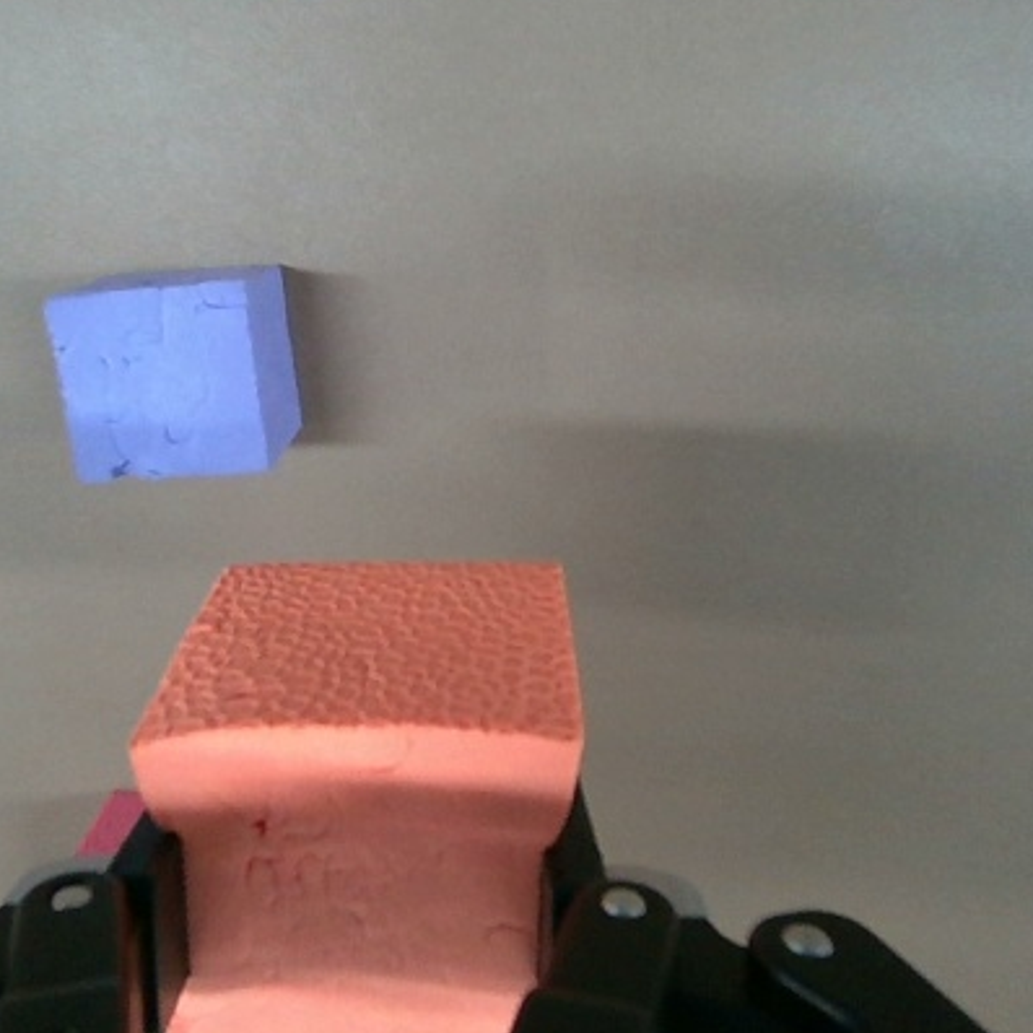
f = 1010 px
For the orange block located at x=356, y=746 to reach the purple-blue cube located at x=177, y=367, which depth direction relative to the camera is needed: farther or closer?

farther

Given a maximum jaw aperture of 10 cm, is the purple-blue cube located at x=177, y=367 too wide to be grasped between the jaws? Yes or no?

no

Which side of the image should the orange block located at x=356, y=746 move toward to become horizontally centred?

right

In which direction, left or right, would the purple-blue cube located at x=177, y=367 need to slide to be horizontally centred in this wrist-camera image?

right

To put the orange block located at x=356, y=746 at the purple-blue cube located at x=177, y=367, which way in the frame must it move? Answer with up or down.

up

